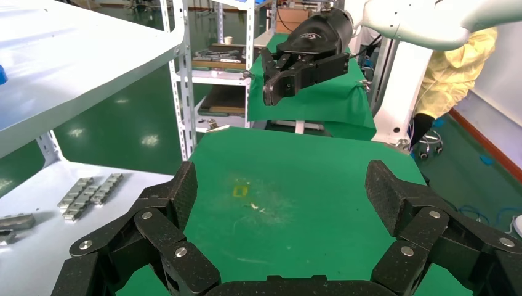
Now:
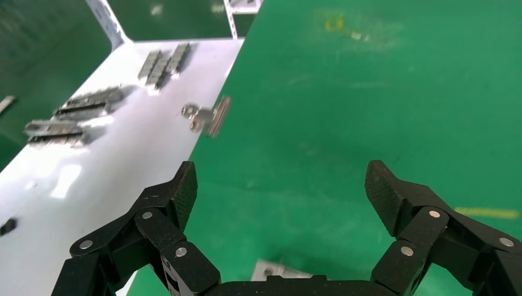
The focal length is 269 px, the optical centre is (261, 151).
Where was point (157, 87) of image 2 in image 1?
[75, 218]
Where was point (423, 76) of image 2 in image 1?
[295, 256]
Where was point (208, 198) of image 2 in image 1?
out of view
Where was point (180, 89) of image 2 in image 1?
[97, 223]
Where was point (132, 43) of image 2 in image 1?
[67, 162]
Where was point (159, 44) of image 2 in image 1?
[94, 168]
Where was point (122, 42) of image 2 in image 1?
[57, 159]
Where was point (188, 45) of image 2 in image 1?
[120, 175]
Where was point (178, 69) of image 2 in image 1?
[103, 201]
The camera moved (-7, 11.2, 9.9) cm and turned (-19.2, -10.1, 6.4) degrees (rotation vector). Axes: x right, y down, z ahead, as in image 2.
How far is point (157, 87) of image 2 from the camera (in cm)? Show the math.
Same point in image 1: (75, 218)
Lens distortion: small
Without the rotation = (75, 218) rotated by (19.2, 10.1, -6.4) degrees = (146, 140)
Parallax in y = 140 − 87 = 53 px
Pixels from centre = 140 − 151 = -11 px
Depth = (focal length × move down − pixels from centre × move ahead) / parallax = (269 × 11.2 − (-11) × 9.9) / 53 = (3012.8 − (-108.9)) / 53 = 3121.7 / 53 = 58.9 cm
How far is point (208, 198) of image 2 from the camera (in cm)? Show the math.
Same point in image 1: out of view, so can't triangulate
Depth ≈ 29.0 cm
